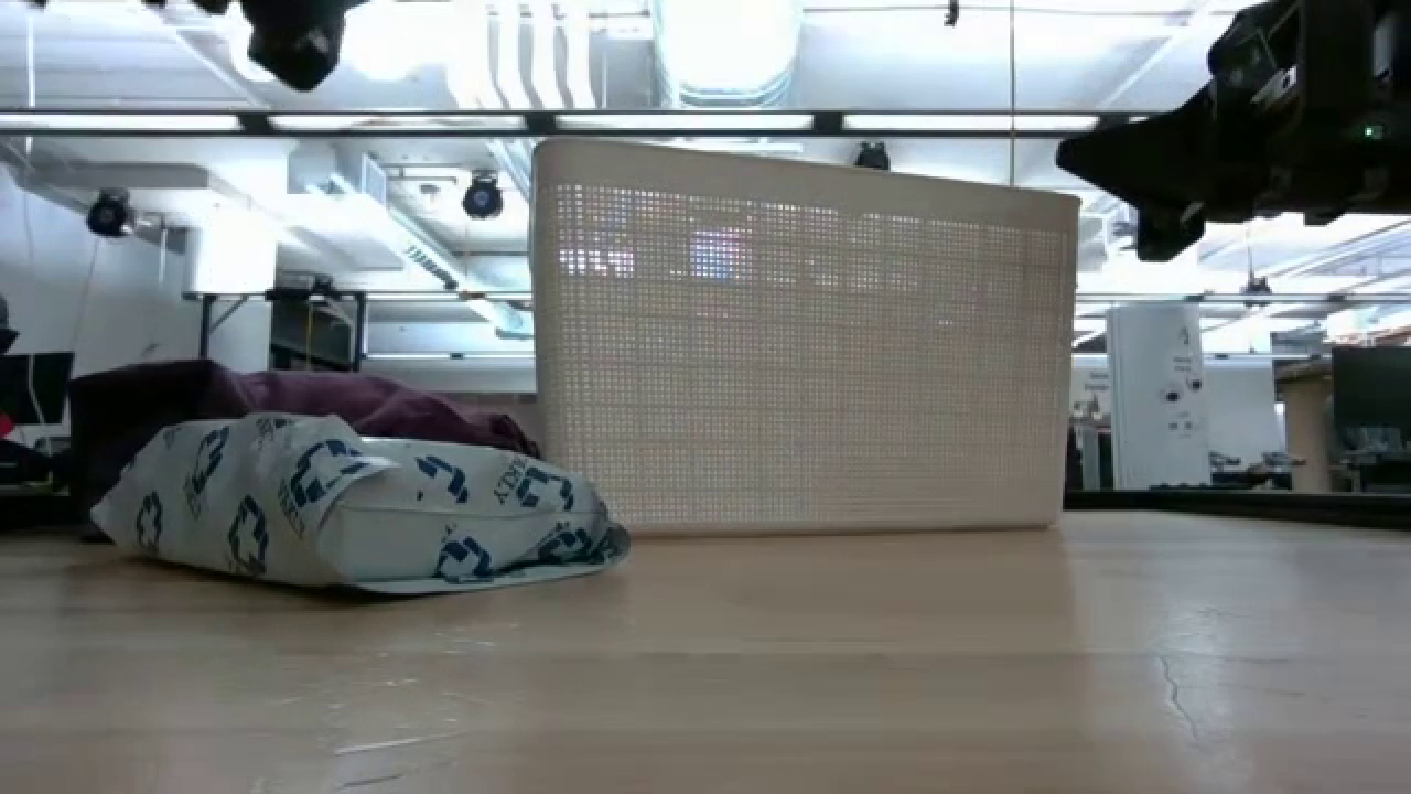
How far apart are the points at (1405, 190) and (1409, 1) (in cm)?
10.2
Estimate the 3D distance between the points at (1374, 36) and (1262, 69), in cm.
6.8
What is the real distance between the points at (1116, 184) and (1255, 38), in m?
0.097
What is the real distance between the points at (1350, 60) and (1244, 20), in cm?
11.2
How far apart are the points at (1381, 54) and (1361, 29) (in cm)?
12.2
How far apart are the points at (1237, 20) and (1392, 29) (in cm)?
7.2
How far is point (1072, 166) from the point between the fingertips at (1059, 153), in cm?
1.1
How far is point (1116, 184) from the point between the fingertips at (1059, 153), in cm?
3.5
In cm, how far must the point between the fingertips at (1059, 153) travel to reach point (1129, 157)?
3.6
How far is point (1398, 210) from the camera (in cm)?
37.1
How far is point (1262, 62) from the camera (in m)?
0.382
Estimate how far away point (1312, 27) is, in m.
0.302
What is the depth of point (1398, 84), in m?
0.384
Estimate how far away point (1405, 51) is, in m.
0.367
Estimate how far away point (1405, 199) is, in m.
0.361
